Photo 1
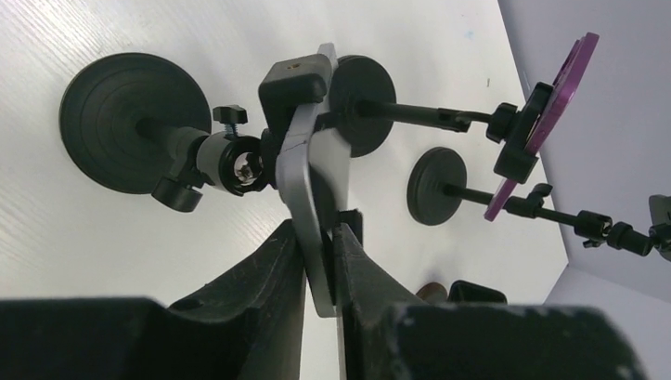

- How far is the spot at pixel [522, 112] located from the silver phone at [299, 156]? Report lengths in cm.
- 20.1 cm
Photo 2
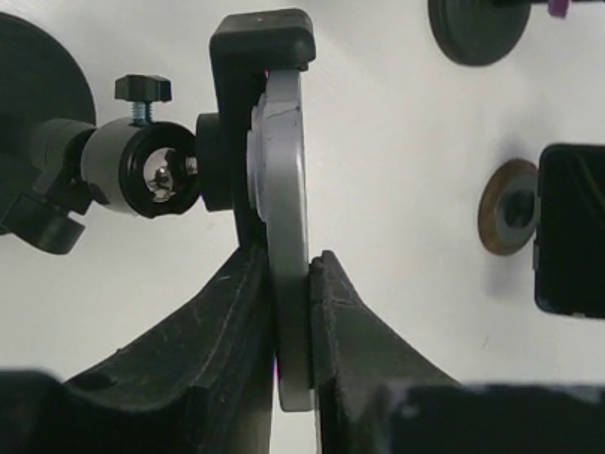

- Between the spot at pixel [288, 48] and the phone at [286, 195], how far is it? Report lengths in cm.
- 3.7 cm
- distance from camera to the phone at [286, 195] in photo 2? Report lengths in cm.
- 12.4 cm
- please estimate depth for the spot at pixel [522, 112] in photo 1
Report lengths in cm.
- 26.7 cm
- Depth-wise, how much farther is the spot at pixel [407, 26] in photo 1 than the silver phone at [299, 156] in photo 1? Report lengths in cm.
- 35.0 cm
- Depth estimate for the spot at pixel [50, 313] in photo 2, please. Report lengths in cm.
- 38.2 cm
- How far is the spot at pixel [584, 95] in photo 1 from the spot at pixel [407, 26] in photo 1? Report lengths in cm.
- 32.1 cm
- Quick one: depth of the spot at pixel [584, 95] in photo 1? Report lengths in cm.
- 60.4 cm
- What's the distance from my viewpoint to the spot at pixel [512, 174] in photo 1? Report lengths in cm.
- 26.8 cm
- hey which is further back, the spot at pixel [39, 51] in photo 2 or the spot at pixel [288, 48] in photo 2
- The spot at pixel [39, 51] in photo 2
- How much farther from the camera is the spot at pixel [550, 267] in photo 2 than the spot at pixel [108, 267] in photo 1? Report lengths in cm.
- 21.3 cm
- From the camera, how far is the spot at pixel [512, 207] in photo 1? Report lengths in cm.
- 47.0 cm
